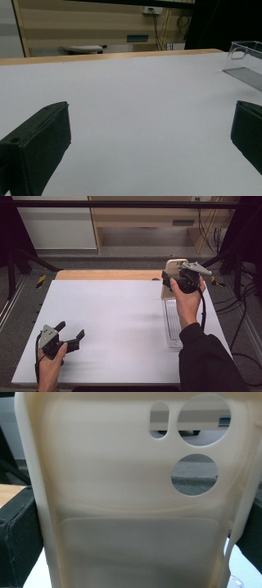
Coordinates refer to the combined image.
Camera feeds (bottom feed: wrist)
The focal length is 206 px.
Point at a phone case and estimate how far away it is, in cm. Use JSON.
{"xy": [145, 497], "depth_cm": 7.4}
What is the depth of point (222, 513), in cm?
7.5
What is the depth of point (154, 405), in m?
0.06
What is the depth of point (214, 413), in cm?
120.4
